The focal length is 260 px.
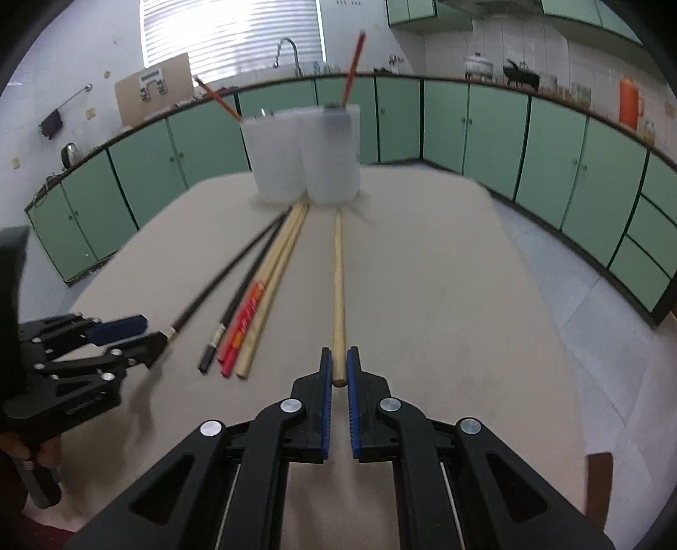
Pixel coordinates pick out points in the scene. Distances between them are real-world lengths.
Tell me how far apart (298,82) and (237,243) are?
4.967ft

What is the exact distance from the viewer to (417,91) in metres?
1.52

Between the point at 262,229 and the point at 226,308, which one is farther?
the point at 262,229

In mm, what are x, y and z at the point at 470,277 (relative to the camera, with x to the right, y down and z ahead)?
(114, -9, 204)

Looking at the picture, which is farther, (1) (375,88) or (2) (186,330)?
(1) (375,88)

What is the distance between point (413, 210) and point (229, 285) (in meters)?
0.22

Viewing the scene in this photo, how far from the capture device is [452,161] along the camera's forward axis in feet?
5.40

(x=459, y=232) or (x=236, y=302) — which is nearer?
(x=236, y=302)

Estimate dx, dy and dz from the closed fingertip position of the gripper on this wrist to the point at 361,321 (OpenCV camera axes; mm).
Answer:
(15, -13, 53)

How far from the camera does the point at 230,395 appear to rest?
0.476ft

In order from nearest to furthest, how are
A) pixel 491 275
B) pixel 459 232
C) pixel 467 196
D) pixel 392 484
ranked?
1. pixel 392 484
2. pixel 491 275
3. pixel 459 232
4. pixel 467 196

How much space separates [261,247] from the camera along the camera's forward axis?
26.4cm

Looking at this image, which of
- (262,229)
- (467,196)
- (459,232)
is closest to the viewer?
(459,232)

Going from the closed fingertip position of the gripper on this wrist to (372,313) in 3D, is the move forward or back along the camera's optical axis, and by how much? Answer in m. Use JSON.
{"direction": "forward", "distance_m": 0.056}

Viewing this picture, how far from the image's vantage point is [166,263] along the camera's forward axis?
26.5cm

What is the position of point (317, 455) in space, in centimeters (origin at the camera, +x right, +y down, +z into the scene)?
(-0.6, 4.7, 6.2)

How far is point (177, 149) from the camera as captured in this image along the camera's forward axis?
1.17 metres

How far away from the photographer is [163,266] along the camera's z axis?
261 mm

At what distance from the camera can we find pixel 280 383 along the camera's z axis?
0.15m

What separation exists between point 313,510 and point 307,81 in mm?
1777

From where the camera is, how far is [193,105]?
3.428 ft

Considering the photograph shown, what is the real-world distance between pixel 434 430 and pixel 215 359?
0.15 meters

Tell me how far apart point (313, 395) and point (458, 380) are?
10.0cm

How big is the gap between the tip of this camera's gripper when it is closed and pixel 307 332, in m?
0.05

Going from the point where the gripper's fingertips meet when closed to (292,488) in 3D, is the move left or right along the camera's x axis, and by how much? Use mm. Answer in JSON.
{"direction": "left", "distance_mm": 25}

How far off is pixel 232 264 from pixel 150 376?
0.444 ft

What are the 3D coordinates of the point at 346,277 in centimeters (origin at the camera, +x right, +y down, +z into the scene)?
(0.7, -0.9, 21.6)
